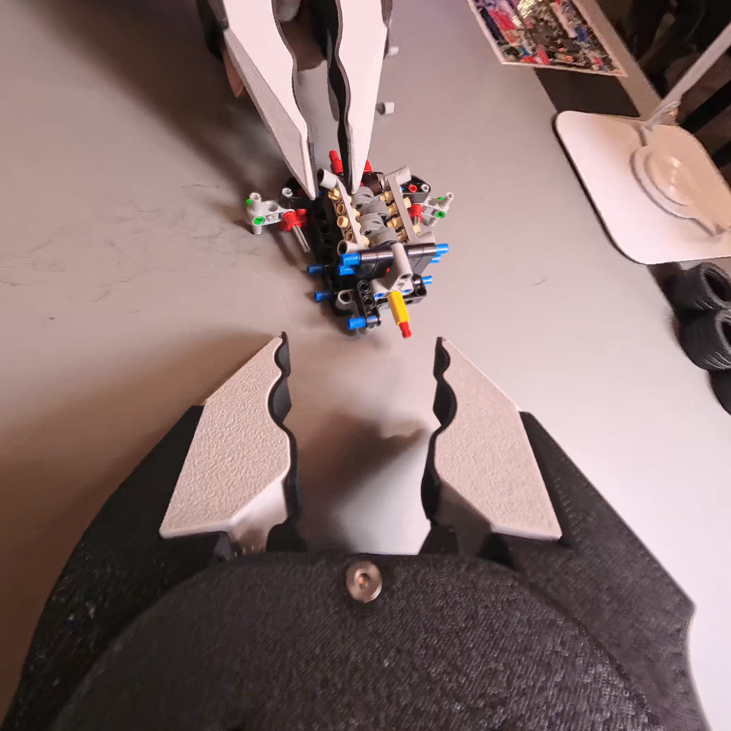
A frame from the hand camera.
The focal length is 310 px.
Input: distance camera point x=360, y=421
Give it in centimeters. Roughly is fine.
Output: Its depth is about 16 cm.
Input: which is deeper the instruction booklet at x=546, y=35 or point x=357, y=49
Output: Looks like the instruction booklet at x=546, y=35.
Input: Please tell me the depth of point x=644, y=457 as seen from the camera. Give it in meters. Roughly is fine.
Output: 0.20 m from the camera.
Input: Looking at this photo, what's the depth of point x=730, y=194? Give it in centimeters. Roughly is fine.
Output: 33 cm, roughly.
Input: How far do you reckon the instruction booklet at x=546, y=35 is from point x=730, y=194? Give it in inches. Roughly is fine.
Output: Just about 10 in.
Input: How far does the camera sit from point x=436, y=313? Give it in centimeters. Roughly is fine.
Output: Roughly 19 cm.
